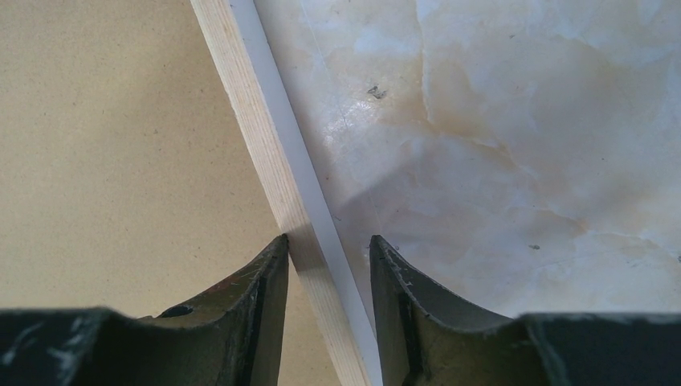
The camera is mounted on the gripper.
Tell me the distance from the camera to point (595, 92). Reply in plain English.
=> The camera depth at point (595, 92) is 0.116 m.
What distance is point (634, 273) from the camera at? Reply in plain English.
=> The z-distance from the camera to point (634, 273) is 0.128 m.
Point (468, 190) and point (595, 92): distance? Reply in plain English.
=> distance from point (468, 190) to point (595, 92) is roughly 0.053 m
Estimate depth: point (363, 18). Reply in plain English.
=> Along the camera's viewing axis, point (363, 18) is 0.130 m out.
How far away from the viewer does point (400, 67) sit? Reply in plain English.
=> The range from the camera to point (400, 67) is 0.132 m.
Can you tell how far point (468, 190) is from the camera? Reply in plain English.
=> Along the camera's viewing axis, point (468, 190) is 0.137 m out.
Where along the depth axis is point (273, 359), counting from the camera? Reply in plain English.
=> Measured from the camera, point (273, 359) is 0.100 m away.
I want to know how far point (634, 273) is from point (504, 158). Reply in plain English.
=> The distance separating point (634, 273) and point (504, 158) is roughly 0.064 m.
